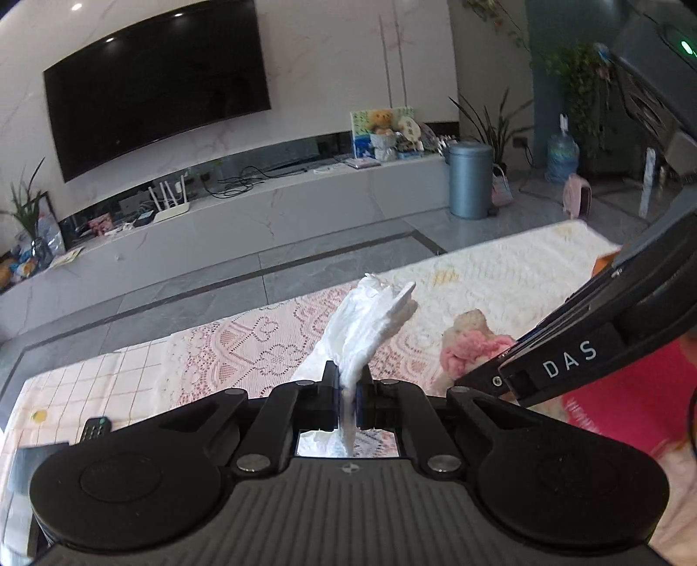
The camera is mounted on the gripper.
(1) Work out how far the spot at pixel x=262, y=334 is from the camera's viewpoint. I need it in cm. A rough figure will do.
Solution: 42 cm
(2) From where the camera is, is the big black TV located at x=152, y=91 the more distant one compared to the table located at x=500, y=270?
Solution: yep
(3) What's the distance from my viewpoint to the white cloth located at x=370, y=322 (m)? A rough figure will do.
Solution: 0.13 m
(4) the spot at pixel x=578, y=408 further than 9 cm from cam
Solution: yep
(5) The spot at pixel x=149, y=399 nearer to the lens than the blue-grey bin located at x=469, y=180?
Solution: yep
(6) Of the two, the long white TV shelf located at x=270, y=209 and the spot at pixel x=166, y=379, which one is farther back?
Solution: the long white TV shelf located at x=270, y=209
